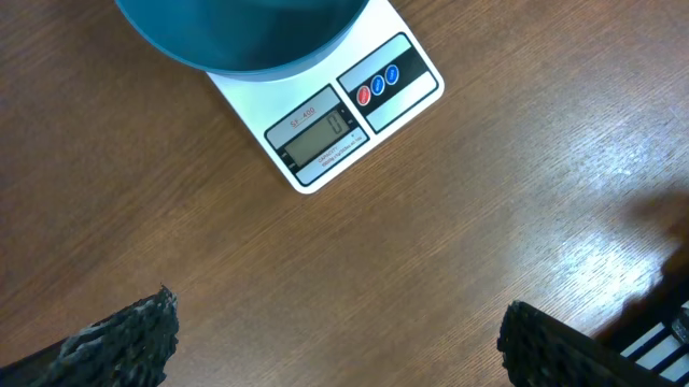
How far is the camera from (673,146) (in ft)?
1.017

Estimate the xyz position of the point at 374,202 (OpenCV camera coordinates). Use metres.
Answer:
(0.025, 0.008, 0.303)

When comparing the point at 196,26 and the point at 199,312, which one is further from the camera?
the point at 199,312

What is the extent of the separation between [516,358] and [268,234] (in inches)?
9.27

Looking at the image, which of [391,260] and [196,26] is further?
[391,260]

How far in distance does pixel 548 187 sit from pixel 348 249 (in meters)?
0.185

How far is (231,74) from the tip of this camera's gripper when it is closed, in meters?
0.160

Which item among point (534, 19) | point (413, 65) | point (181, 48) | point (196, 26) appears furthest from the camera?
point (534, 19)

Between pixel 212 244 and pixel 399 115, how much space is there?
193 millimetres

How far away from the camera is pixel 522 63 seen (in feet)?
1.011

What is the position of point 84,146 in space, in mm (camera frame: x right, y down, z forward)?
(-225, -41, 298)

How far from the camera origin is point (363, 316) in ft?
0.988

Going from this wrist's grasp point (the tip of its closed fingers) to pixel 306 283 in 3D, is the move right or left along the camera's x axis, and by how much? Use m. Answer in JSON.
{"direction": "left", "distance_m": 0.033}

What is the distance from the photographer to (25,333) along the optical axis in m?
0.294

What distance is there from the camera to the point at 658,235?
0.308 m

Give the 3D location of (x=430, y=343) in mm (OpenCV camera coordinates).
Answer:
(73, 130, 302)

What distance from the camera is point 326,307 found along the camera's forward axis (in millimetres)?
300

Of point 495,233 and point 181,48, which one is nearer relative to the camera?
point 181,48

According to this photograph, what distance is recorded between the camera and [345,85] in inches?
11.13

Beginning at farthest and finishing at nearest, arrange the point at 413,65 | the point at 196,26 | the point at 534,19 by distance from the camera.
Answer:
1. the point at 534,19
2. the point at 413,65
3. the point at 196,26

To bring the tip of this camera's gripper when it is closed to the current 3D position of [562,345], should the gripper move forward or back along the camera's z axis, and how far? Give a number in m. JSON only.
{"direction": "back", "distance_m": 0.022}

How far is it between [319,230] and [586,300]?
0.800 ft

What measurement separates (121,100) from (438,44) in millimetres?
281

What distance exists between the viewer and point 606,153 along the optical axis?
0.308m

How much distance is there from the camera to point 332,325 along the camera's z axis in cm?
30.0

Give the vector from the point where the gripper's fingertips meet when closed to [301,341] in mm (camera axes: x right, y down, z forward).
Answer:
(-36, 93, 204)

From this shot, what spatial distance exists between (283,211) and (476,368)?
0.710 feet
